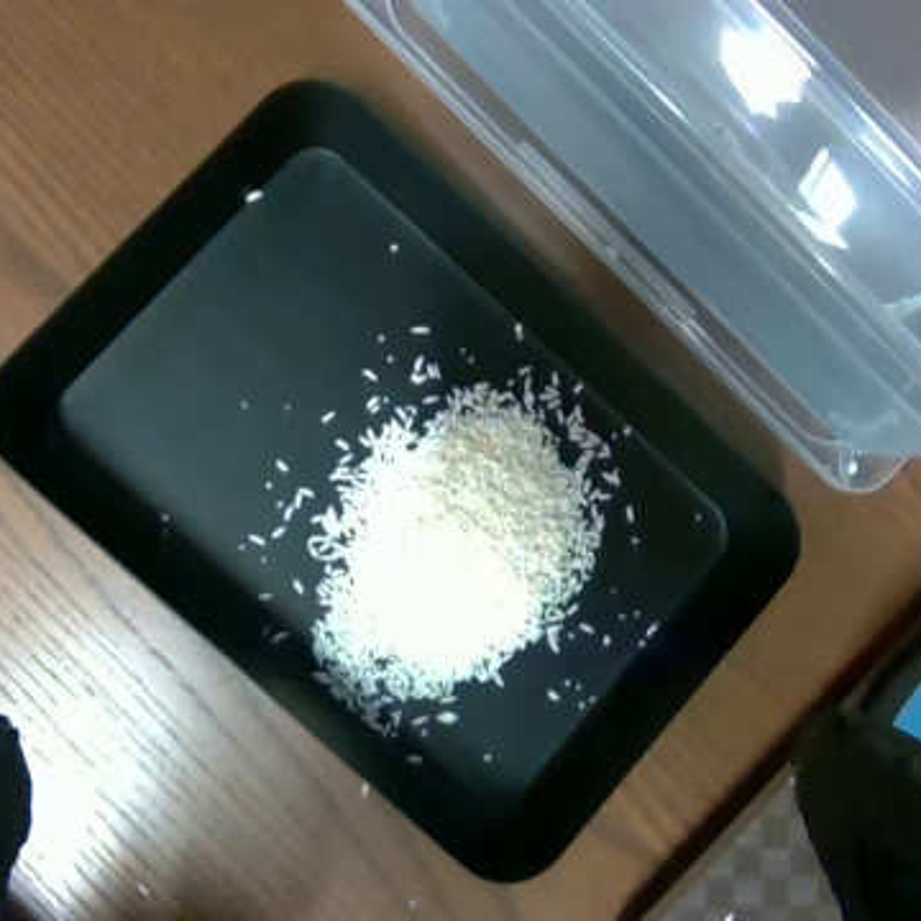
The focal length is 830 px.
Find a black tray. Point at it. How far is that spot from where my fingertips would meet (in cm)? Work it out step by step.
Where the fingertips would meet: pixel (399, 756), depth ≈ 9.5 cm
Black tray: pixel (313, 251), depth ≈ 34.8 cm
Forward = object depth - fingertip depth = 34.8 - 9.5 = 25.3 cm
Right of the fingertips ≈ -3.9 cm
Down from the fingertips ≈ -12.2 cm
Distance = √(forward² + right² + down²) = √(25.3² + (-3.9)² + (-12.2)²) = 28.4 cm
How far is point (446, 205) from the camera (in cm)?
34.7
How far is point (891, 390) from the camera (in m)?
0.284
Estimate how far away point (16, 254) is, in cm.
33.8
